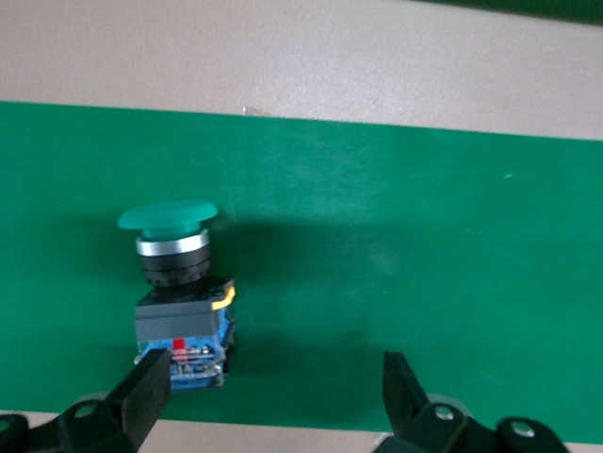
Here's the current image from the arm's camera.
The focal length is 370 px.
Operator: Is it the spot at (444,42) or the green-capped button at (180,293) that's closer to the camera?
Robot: The green-capped button at (180,293).
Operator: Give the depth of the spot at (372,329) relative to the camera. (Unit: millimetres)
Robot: 171 millimetres.
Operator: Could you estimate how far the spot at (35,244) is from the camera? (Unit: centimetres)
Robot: 16.5 centimetres.
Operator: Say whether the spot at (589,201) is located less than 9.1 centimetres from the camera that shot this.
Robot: No.
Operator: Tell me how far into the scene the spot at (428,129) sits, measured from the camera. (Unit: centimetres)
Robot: 15.8 centimetres.
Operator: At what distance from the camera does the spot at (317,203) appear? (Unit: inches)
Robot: 6.4 inches.
